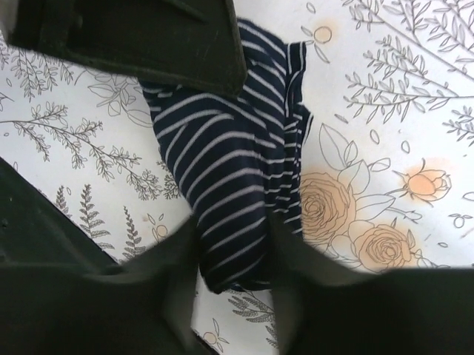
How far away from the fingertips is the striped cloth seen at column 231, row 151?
4.6 cm
